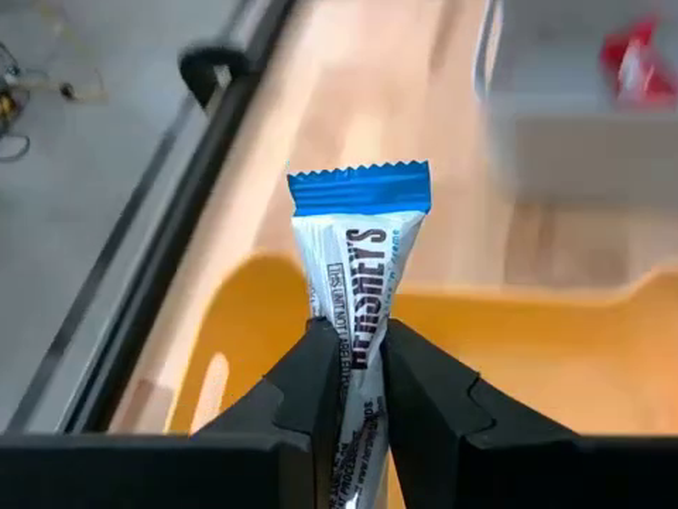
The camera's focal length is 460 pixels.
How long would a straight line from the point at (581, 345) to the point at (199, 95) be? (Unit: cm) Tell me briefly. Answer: About 34.9cm.
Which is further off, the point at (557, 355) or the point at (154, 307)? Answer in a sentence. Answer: The point at (154, 307) lies farther out.
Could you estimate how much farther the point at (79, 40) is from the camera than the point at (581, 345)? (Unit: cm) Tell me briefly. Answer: Approximately 205.8cm.
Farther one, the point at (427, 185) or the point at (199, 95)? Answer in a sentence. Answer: The point at (199, 95) is the more distant one.
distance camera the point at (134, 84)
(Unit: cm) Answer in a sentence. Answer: The depth is 193.8cm.
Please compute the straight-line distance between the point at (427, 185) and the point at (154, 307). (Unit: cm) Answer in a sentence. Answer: They're about 25.4cm apart.
